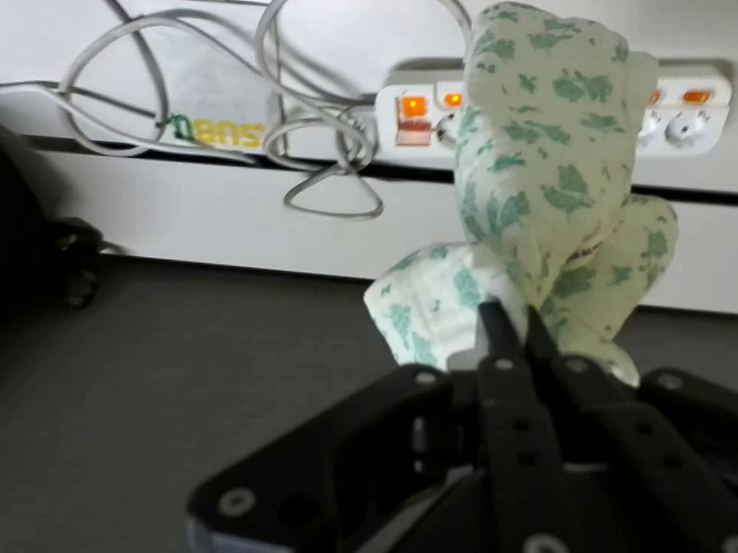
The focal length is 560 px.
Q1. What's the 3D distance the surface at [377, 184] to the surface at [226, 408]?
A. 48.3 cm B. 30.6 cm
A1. B. 30.6 cm

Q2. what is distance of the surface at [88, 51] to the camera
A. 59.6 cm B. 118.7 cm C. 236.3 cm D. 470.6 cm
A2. A. 59.6 cm

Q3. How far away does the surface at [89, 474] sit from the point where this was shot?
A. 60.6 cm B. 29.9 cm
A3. A. 60.6 cm

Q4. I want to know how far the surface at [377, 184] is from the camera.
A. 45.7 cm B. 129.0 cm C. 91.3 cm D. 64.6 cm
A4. D. 64.6 cm

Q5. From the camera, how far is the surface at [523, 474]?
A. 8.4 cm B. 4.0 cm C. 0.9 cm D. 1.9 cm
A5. A. 8.4 cm

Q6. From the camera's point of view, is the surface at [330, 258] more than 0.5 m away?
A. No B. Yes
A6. B. Yes

